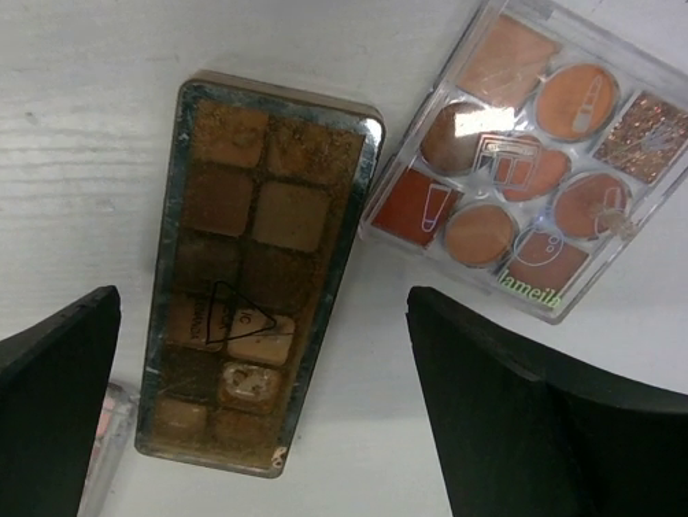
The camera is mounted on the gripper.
Operator: I need the distance from the fingertips to the orange-toned square palette at [536, 148].
Robot: About 8.3 cm
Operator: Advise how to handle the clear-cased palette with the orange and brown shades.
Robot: Grip it gently by its edges and keep it level so the plastic doesn't crack and the powders don't break.
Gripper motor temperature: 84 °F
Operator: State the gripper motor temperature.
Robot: 84 °F
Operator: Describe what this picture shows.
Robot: Two dark gripper fingers reach over a pale surface holding a long, powder-smeared brown makeup palette, a clear-cased palette of orange and brown shades, and part of another clear case at the lower left.
